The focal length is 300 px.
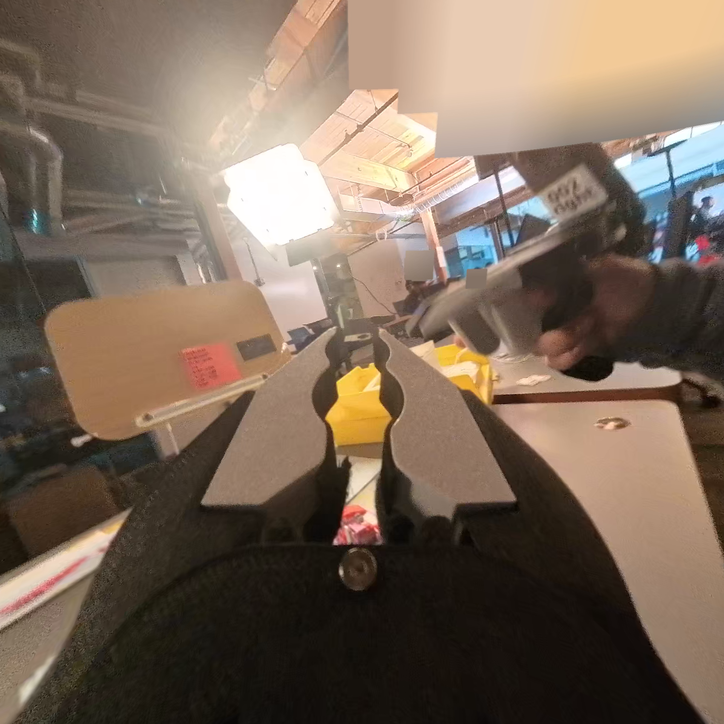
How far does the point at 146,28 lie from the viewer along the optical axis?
2.018 meters

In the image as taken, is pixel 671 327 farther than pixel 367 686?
Yes

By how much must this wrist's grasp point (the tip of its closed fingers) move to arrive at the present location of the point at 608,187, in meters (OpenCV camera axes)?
(0.169, -0.105, 0.057)

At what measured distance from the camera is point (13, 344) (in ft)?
10.809

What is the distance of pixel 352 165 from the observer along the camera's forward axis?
15.836 feet

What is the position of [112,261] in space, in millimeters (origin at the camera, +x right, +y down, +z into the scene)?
(-2875, -1163, 3501)

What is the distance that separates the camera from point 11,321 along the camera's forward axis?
10.827ft

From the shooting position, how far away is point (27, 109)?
1.955 m

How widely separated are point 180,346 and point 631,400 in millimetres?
726

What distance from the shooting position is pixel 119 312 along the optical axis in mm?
506

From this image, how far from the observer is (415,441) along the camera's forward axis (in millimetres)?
78

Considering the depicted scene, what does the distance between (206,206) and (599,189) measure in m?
3.454

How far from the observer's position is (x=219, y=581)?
49mm

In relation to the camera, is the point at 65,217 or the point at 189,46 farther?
the point at 65,217

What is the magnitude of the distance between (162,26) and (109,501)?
3.334m

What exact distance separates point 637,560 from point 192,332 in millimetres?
634

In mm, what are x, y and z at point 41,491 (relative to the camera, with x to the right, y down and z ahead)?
(-2160, 870, 2046)

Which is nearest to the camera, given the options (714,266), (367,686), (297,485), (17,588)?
(367,686)

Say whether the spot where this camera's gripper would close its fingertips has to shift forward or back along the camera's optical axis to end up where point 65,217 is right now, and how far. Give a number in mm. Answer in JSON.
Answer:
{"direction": "forward", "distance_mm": 2719}

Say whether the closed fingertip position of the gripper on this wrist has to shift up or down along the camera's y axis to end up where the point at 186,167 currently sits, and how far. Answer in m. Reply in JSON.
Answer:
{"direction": "up", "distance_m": 1.663}

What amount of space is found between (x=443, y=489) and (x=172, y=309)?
61.4 cm

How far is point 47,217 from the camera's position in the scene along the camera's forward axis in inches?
99.69

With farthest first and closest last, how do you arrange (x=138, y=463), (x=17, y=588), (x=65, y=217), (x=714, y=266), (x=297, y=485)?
(x=138, y=463) > (x=65, y=217) > (x=17, y=588) > (x=714, y=266) > (x=297, y=485)

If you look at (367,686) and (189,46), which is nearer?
(367,686)

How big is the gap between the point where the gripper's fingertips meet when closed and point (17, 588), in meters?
0.601

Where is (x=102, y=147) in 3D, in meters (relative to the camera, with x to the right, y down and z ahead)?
(-2.217, -1.834, 2.594)

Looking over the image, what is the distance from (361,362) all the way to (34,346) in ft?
12.044
